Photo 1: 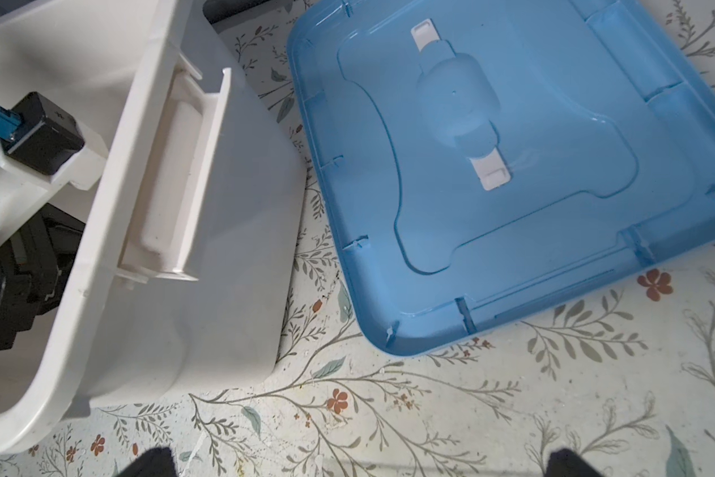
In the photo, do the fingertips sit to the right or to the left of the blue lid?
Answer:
left
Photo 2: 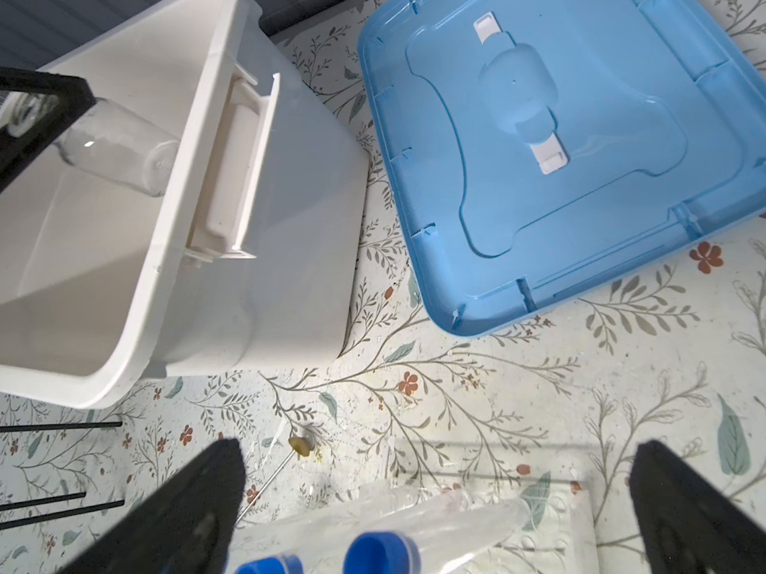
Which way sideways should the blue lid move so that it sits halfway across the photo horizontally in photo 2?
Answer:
left
